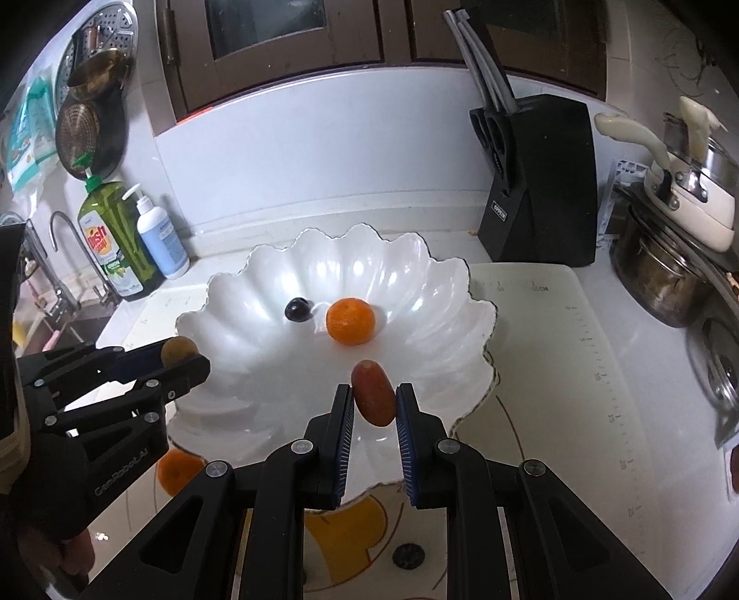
point-to-point distance the surface at x=502, y=198–the surface at x=146, y=371:
0.393 metres
the surface at x=245, y=105 farther than the surface at x=140, y=428 by:
0.204 metres
shallower of the surface at x=474, y=475 and the surface at x=359, y=109:
the surface at x=474, y=475
camera range to the surface at x=605, y=200:
0.297 metres
distance to the surface at x=502, y=198 minus distance to the surface at x=146, y=371:
0.175 metres
measured distance the surface at x=245, y=105 to the surface at x=359, y=109:
0.160 metres
real distance the surface at x=605, y=200 to the surface at x=140, y=428:
0.541 metres
